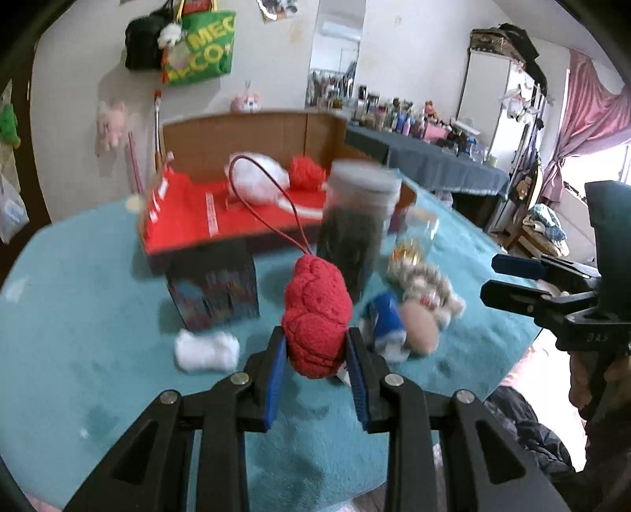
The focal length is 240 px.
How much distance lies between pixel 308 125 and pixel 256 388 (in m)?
0.479

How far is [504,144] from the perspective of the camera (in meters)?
1.239

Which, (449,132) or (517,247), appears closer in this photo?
(449,132)

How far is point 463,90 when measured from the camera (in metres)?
1.255

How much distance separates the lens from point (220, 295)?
0.164 metres

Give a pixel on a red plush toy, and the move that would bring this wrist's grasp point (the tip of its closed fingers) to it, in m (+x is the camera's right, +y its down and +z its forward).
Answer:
(316, 316), offset (0.000, -0.014, -0.020)

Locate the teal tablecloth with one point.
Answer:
(98, 373)

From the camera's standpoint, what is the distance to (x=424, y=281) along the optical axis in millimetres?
241

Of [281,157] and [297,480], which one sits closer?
[297,480]

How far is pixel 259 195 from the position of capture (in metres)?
0.327

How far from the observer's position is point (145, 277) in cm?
23.1

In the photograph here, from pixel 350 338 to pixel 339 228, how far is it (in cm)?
9.8

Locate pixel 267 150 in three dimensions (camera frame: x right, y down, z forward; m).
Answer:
(-0.094, -0.240, 0.424)

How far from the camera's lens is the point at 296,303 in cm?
11.9

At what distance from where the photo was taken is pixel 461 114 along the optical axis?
54.05 inches

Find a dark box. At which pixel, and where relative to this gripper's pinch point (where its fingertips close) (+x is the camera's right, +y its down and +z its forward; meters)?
(213,283), offset (-0.069, -0.027, 0.024)

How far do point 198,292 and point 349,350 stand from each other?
0.110 m

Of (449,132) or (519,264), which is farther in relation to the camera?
(449,132)

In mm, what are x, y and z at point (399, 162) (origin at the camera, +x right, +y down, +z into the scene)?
(324, -431, 831)

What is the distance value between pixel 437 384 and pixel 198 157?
49.2cm
